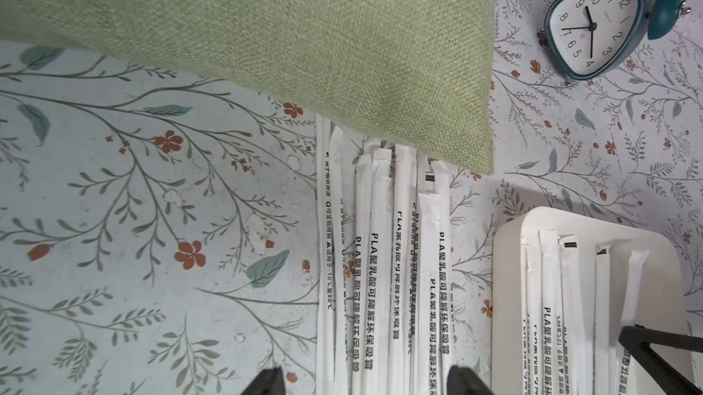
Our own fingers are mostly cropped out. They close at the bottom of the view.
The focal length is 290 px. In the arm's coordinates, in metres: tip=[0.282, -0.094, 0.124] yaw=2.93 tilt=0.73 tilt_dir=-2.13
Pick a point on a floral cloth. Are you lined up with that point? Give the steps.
Floral cloth: pixel (149, 172)
Where the gripper would land, going straight down: (327, 332)
Error right in the image ≈ -0.119 m
Error up in the image ≈ 0.098 m
Image right, in the arm's axes = (cos(yaw), sin(yaw)) = (cos(2.93), sin(2.93)) = (-0.978, 0.210)
Image up, in the arm's axes = (-sin(yaw), cos(yaw)) = (-0.210, -0.978)
Move = error right × image right + error up × image up = -0.119 × (-0.978, 0.210) + 0.098 × (-0.210, -0.978) = (0.096, -0.121) m
Target = tip + move = (0.282, -0.094) + (0.096, -0.121) = (0.378, -0.215) m
Length of the move = √(0.096² + (-0.121)²) = 0.154 m
Lined up (within 0.02 m)? 0.154 ≥ 0.02, so no
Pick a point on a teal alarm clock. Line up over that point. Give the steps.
Teal alarm clock: pixel (600, 19)
Where the gripper would land, going straight down: (327, 332)
Error right in the image ≈ 0.251 m
Error up in the image ≈ 0.269 m
Image right, in the arm's axes = (cos(yaw), sin(yaw)) = (cos(2.93), sin(2.93)) = (-0.978, 0.210)
Image up, in the arm's axes = (-sin(yaw), cos(yaw)) = (-0.210, -0.978)
Move = error right × image right + error up × image up = 0.251 × (-0.978, 0.210) + 0.269 × (-0.210, -0.978) = (-0.302, -0.210) m
Target = tip + move = (0.282, -0.094) + (-0.302, -0.210) = (-0.020, -0.304) m
Length of the move = √((-0.302)² + (-0.210)²) = 0.368 m
Lined up already (within 0.02 m)? 0.368 ≥ 0.02, so no
